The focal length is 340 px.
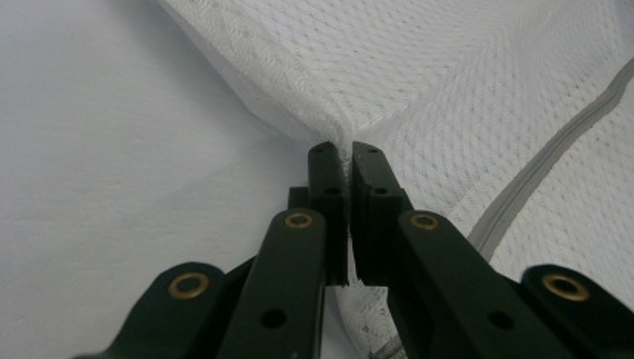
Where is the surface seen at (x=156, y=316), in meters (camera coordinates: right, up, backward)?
(-0.026, -0.022, -0.054)

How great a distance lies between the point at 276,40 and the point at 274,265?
8.9 cm

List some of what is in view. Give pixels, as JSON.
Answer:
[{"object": "mesh", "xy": [423, 79]}]

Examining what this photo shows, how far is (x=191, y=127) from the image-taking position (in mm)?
109

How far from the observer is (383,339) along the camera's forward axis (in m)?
0.099

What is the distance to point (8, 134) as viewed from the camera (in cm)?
9.1

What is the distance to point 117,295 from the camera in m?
0.088

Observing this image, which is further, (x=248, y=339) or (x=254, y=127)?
(x=254, y=127)

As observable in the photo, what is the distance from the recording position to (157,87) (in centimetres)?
10.9

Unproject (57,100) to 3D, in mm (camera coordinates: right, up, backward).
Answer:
(-76, 23, -98)

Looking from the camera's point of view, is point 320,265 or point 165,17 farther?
point 165,17

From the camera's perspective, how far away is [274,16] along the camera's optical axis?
0.134m

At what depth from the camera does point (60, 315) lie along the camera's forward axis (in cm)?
8.3

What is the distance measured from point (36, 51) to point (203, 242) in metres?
0.076

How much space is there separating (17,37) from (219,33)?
0.058 m

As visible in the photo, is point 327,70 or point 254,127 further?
point 327,70

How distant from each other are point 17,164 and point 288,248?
0.262ft

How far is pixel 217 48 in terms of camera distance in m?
0.103
